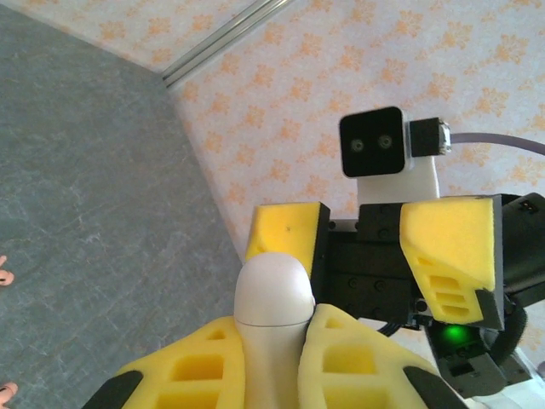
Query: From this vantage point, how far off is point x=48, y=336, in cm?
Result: 35.1 centimeters
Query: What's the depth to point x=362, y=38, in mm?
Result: 690 millimeters
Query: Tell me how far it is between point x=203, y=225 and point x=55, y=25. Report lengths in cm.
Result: 43.6 centimeters
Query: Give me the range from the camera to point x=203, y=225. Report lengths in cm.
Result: 69.8 centimeters
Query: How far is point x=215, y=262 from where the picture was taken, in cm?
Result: 68.0 centimeters
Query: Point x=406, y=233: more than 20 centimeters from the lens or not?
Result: Nope
